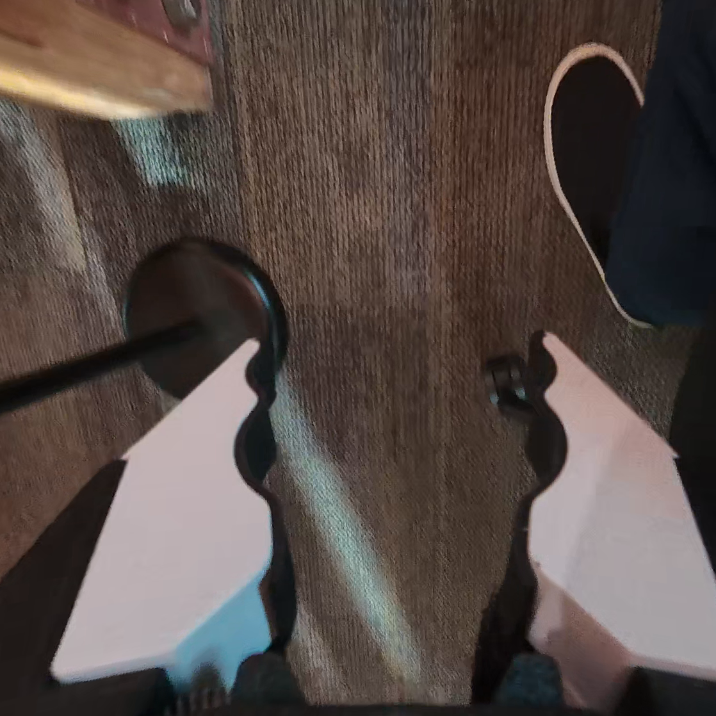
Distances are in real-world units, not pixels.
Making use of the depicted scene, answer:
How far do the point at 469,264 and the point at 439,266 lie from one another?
1.52 inches

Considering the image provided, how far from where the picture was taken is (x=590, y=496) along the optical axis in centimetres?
7.7

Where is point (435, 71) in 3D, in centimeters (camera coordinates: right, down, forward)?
(9.5, -32.7, 61.3)

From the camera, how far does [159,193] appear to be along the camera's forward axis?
2.442 ft

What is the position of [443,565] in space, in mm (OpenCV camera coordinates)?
(137, 325, 770)

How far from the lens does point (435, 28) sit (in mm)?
604

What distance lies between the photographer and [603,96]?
1.752 ft

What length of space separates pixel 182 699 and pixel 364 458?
0.707 m

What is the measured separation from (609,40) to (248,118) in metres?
0.428

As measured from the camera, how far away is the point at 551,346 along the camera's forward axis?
0.389 ft

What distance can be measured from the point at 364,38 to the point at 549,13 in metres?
0.207

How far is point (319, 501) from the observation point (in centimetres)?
80.1

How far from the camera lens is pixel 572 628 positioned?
6.1 centimetres

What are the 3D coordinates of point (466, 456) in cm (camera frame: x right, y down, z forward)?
(15.9, 14.4, 71.7)

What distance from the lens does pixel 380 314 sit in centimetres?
70.2

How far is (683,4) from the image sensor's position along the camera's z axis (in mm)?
156

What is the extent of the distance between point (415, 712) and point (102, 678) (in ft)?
0.118
